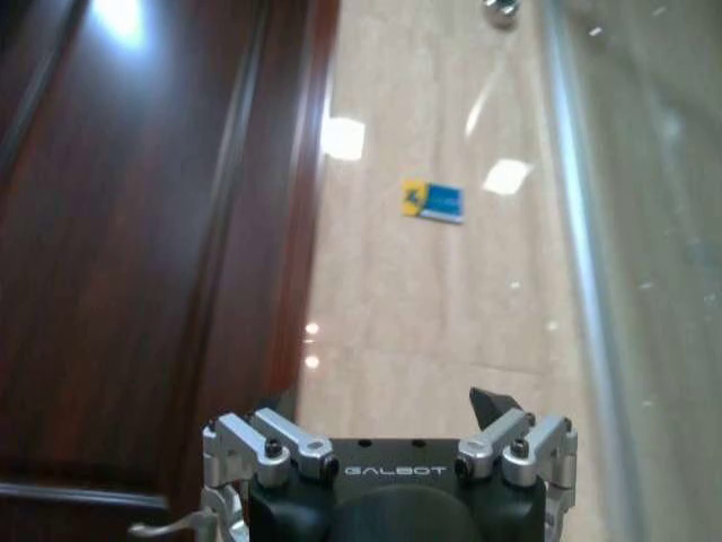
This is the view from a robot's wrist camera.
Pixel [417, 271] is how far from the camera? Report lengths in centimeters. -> ~65.2 cm
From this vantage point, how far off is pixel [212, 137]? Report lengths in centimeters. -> ~80.3 cm
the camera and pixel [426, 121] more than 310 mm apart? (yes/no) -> Yes
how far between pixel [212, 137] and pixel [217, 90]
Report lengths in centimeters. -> ~10.0 cm
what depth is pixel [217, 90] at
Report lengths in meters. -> ~0.844 m
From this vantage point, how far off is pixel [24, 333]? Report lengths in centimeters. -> ~63.3 cm
